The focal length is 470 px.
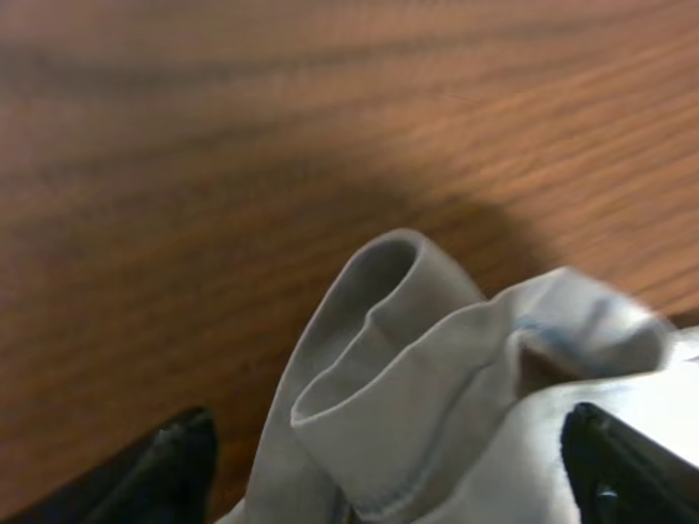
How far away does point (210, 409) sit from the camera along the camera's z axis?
0.108m

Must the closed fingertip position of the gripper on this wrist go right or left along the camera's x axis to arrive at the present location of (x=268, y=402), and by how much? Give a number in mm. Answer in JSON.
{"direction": "left", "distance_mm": 26}

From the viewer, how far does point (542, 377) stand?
0.114 meters

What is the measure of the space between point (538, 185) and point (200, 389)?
0.325 feet

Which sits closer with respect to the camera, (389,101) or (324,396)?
(324,396)

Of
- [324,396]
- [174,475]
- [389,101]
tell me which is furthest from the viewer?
[389,101]

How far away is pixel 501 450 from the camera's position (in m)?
0.107

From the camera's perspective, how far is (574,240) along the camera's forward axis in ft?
0.403

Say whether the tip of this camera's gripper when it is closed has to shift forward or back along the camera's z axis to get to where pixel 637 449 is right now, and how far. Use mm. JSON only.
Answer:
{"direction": "back", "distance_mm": 26}

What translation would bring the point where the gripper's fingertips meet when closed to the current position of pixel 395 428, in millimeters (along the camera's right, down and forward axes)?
(2, 2, 6)

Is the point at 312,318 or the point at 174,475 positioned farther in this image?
the point at 312,318

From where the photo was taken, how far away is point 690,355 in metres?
0.117

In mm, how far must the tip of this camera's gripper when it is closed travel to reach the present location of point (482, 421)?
27

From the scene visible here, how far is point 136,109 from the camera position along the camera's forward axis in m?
0.117

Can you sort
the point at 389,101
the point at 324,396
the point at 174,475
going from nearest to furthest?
the point at 174,475
the point at 324,396
the point at 389,101

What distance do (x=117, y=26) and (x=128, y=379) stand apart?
8.5cm

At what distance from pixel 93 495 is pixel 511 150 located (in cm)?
11.6

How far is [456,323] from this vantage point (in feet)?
0.340

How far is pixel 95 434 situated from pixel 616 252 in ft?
0.442

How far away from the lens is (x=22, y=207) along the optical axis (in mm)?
111

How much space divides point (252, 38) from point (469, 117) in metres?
0.060

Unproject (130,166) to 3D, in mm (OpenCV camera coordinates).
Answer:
(-51, -22, 115)

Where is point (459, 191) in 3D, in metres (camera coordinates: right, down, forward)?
(0.029, -0.019, 0.122)

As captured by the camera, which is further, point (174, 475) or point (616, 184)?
point (616, 184)

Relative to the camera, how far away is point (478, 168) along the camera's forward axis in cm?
12.3

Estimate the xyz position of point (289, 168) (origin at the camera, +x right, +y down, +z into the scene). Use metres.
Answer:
(-0.015, -0.023, 0.118)

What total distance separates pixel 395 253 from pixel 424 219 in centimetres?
1.4
